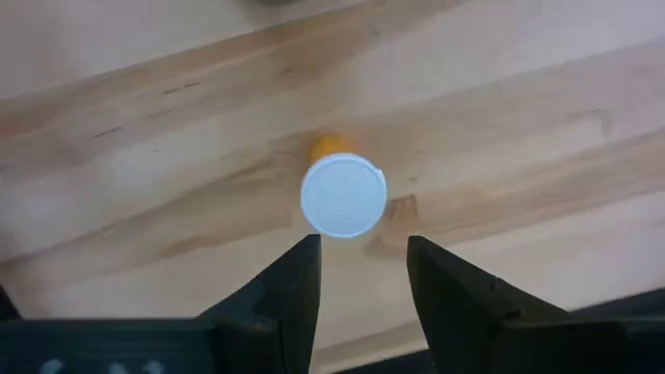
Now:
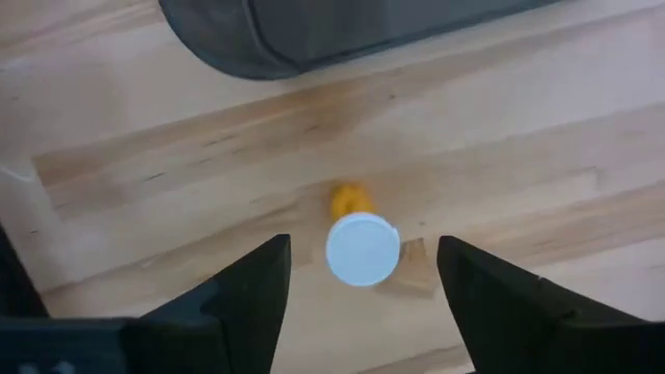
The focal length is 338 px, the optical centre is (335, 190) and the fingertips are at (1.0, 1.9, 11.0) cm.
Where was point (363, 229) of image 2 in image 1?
[342, 171]
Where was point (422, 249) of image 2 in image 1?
[414, 208]
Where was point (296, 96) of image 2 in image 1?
[269, 33]
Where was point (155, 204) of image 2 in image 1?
[114, 163]
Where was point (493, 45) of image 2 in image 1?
out of view
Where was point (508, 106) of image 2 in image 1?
[505, 43]
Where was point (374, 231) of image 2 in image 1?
[355, 172]
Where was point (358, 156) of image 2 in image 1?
[340, 103]
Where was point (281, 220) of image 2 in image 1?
[254, 179]
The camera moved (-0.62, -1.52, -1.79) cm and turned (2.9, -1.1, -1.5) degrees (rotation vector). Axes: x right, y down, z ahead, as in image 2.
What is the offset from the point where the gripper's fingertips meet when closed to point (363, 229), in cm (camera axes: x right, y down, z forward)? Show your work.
In image 1: (342, 171)
Lens distortion: small
Without the rotation = (342, 171) rotated by (-2.9, 1.1, 1.5) degrees = (349, 188)
Disparity in y = 188 - 229 = -41 px
Pixels from centre = 188 - 190 = -2 px
Depth = (focal length · move down - pixels from centre · move ahead) / disparity = (338 · (-1.52) - (-2) · (-1.79)) / (-41) = (-513.76 - 3.58) / (-41) = -517.34 / (-41) = 12.6 cm
Right of the camera = (x - centre x) · depth / focal length = (363 - 335) · 12.6 / 338 = 1.0 cm
Down from the camera = (y - centre y) · depth / focal length = (229 - 190) · 12.6 / 338 = 1.5 cm
Offset = (right, down, depth) - fingertips = (1.0, 1.5, 12.6) - (1.0, 1.9, 11.0) = (0.0, -0.4, 1.6) cm
Between the fingers? no
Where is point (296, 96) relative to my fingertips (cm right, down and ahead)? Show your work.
In image 1: (269, 33)
Lens distortion: small
Without the rotation = (269, 33) rotated by (-2.9, 1.1, 1.5) degrees = (281, 52)
Disparity in y = 52 - 96 = -44 px
Pixels from centre = 52 - 190 = -138 px
Depth = (focal length · move down - pixels from centre · move ahead) / disparity = (338 · (-1.52) - (-138) · (-1.79)) / (-44) = (-513.76 - 247.02) / (-44) = -760.78 / (-44) = 17.3 cm
Right of the camera = (x - centre x) · depth / focal length = (296 - 335) · 17.3 / 338 = -2.0 cm
Down from the camera = (y - centre y) · depth / focal length = (96 - 190) · 17.3 / 338 = -4.8 cm
Offset = (right, down, depth) - fingertips = (-2.0, -4.8, 17.3) - (1.0, 1.9, 11.0) = (-3.0, -6.7, 6.3) cm
Between the fingers? no
